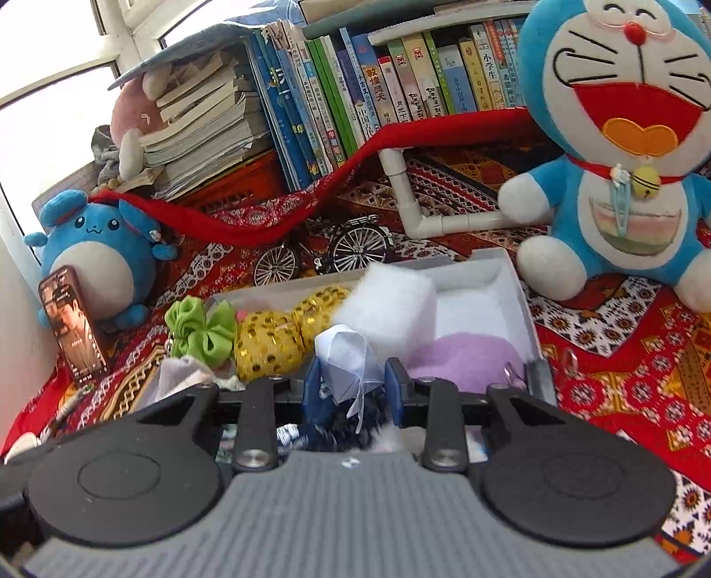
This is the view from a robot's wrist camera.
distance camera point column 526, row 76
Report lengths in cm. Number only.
16.9
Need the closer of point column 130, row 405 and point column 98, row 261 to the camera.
point column 130, row 405
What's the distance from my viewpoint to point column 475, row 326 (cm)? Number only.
22.9
